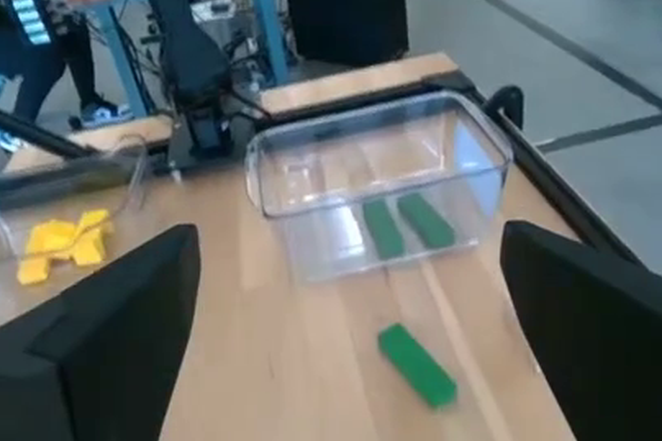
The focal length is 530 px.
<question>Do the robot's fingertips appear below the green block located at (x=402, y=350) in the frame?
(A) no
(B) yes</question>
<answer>A</answer>
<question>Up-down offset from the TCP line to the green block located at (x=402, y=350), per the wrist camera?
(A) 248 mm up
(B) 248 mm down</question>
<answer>B</answer>
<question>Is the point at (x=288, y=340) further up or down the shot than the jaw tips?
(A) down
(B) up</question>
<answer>A</answer>
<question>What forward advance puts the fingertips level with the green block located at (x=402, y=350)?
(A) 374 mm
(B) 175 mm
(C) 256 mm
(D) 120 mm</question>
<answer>C</answer>
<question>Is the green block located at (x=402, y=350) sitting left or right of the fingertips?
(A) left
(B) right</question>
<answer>B</answer>
